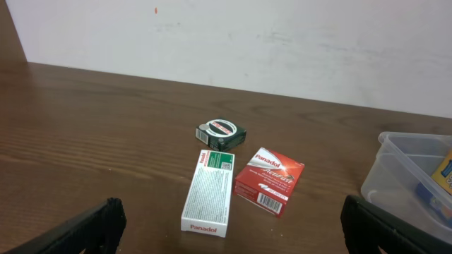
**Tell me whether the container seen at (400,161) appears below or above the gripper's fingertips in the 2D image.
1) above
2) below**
1)

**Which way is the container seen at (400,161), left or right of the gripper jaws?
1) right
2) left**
1)

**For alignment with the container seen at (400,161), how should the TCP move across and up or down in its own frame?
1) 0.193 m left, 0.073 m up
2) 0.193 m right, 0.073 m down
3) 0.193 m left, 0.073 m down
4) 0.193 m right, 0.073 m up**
2)

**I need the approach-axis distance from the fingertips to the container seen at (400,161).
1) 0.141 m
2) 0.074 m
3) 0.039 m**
1)

